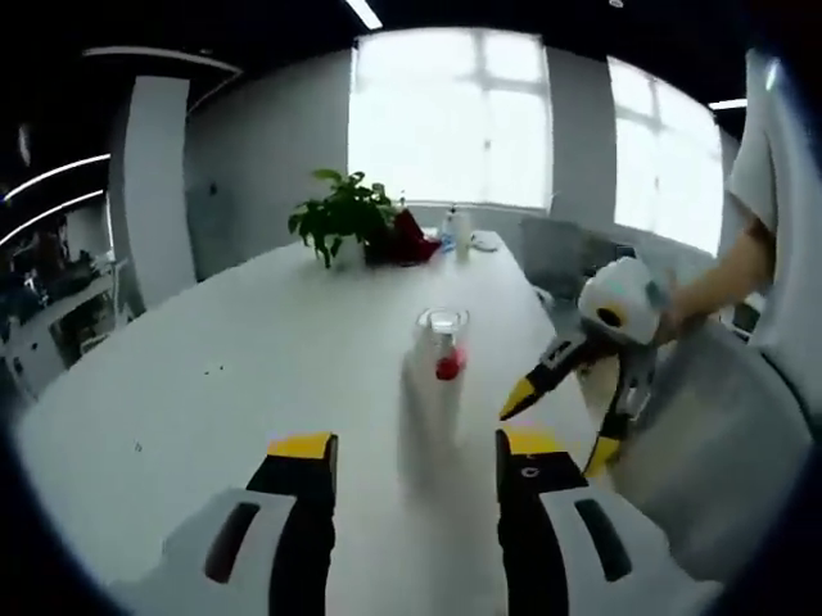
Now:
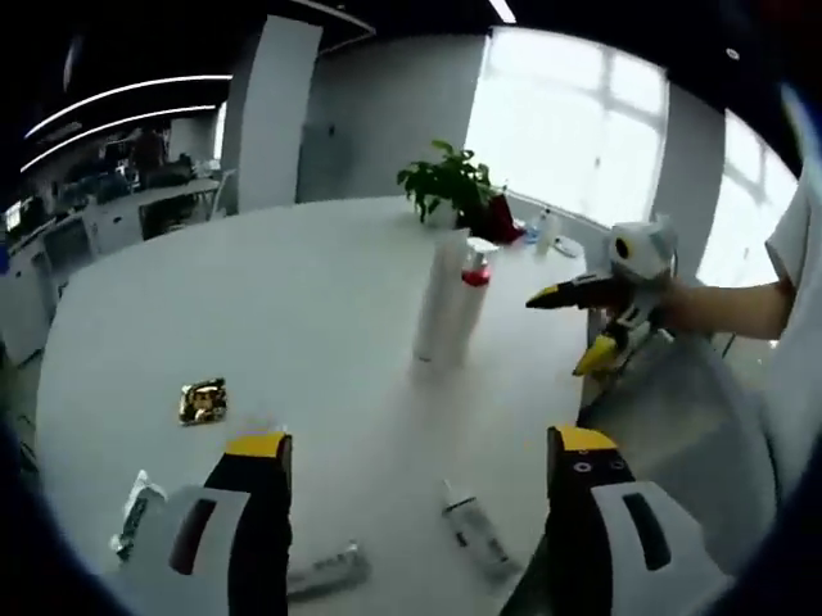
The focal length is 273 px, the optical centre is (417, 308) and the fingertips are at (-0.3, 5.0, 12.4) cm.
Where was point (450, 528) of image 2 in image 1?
out of view
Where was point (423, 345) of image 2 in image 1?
[410, 468]
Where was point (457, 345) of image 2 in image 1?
[446, 446]
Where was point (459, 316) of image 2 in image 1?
[440, 418]
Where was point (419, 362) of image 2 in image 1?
[409, 484]
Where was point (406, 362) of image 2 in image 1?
[390, 485]
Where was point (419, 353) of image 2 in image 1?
[407, 477]
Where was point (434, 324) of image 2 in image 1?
[417, 440]
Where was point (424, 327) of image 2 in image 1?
[406, 448]
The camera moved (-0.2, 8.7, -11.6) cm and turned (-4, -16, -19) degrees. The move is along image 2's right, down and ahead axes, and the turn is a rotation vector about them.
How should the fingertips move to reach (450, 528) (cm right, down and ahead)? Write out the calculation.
In image 1: out of view, so can't triangulate
Estimated depth ~ 18.2 cm
Right of the camera ~ 3.0 cm
Down from the camera ~ 19.5 cm
Offset = (right, down, depth) - fingertips = (3.0, 19.5, 18.2) - (-0.3, 5.0, 12.4) = (3.3, 14.5, 5.8) cm
Is that point where the fingertips would close? no
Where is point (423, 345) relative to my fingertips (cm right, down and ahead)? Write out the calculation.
In image 1: (410, 468)
Lens distortion: too large to triangulate
Estimated depth ~ 31.9 cm
Right of the camera = (x - centre x) * depth / focal length = (423 - 417) * 31.9 / 273 = 0.7 cm
Down from the camera = (y - centre y) * depth / focal length = (345 - 308) * 31.9 / 273 = 4.3 cm
Offset = (right, down, depth) - fingertips = (0.7, 4.3, 31.9) - (-0.3, 5.0, 12.4) = (1.0, -0.7, 19.5) cm
Is that point where the fingertips would close? no
